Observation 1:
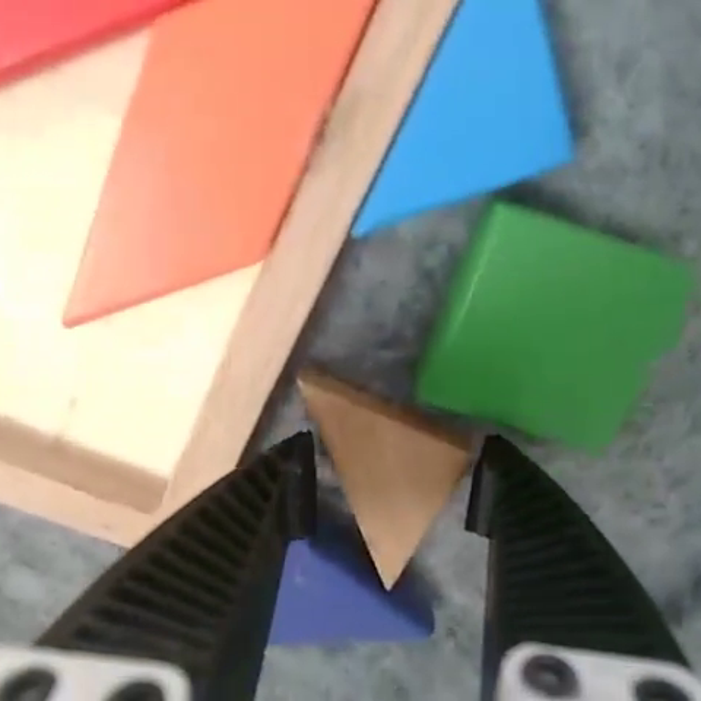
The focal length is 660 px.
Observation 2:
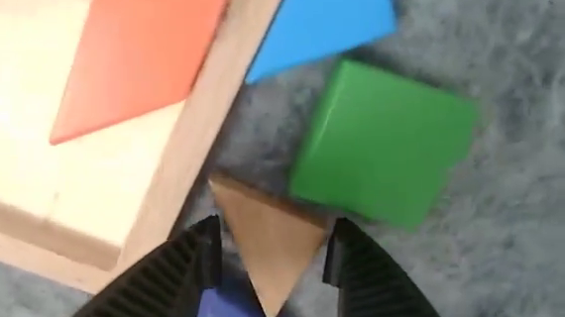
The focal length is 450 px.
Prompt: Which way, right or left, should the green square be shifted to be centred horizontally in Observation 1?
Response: Left.

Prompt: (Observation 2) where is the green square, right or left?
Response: Right.

